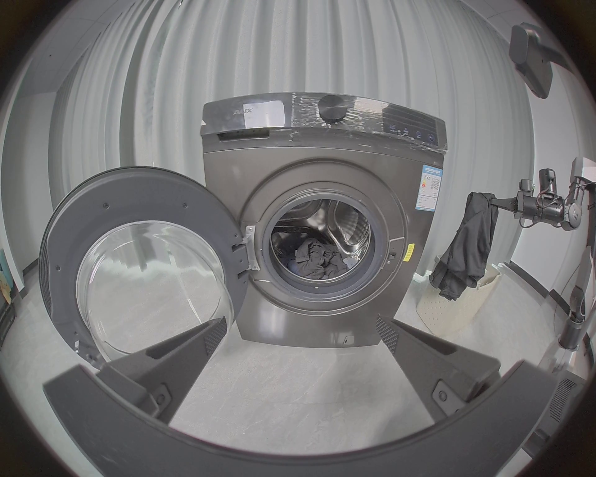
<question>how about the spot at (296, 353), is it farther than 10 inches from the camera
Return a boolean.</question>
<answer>True</answer>
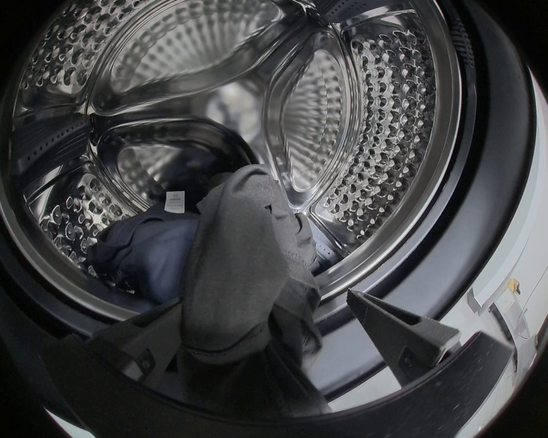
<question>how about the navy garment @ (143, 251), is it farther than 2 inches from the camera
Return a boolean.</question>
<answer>True</answer>
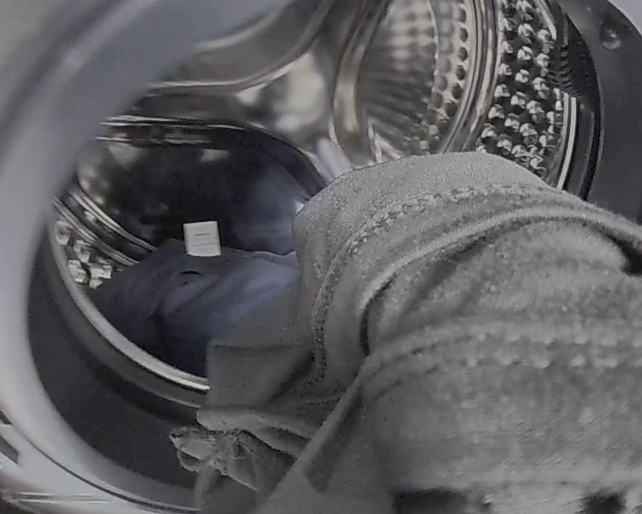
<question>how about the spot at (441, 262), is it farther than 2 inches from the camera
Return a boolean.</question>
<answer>True</answer>
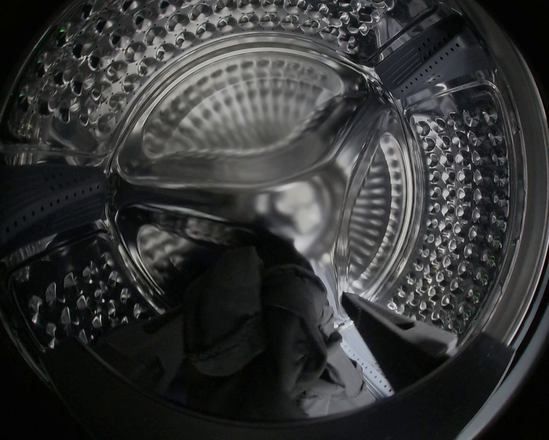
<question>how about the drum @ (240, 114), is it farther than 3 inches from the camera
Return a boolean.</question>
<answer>True</answer>
